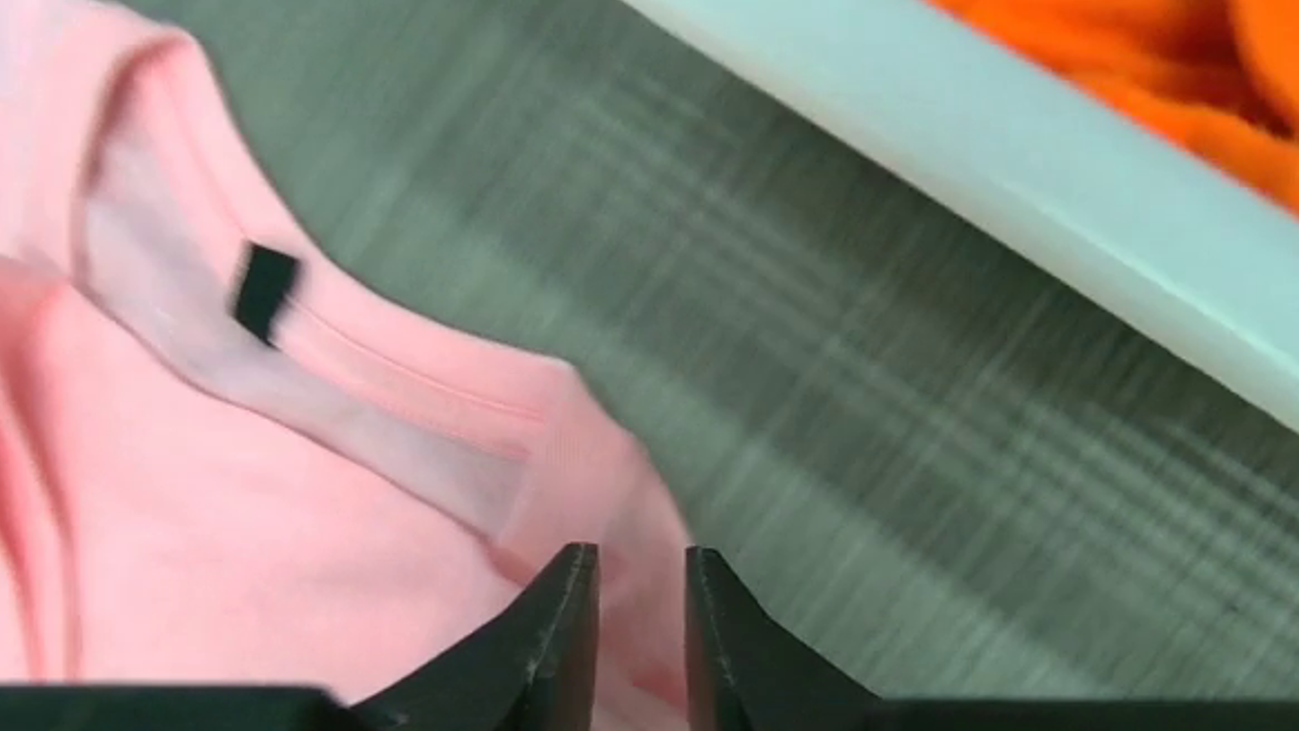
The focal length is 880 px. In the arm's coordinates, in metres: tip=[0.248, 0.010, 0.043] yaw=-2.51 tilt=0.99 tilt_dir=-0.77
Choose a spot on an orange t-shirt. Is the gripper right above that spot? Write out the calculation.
Orange t-shirt: at (1222, 43)
Going straight down, the gripper lands at: (673, 573)
Gap right in the image ~ 0.087 m
Gap up in the image ~ 0.074 m
Image right, in the arm's axes = (cos(yaw), sin(yaw)) = (cos(-2.51), sin(-2.51)) = (-0.807, -0.590)
Image up, in the arm's axes = (-sin(yaw), cos(yaw)) = (0.590, -0.807)
Move = gap right * image right + gap up * image up = 0.087 * (-0.807, -0.590) + 0.074 * (0.590, -0.807) = (-0.027, -0.111) m
Target = tip + move = (0.248, 0.010) + (-0.027, -0.111) = (0.221, -0.101) m
Length of the move = sqrt((-0.027)**2 + (-0.111)**2) = 0.114 m
Lined up (within 0.02 m)? 0.114 >= 0.02, so no
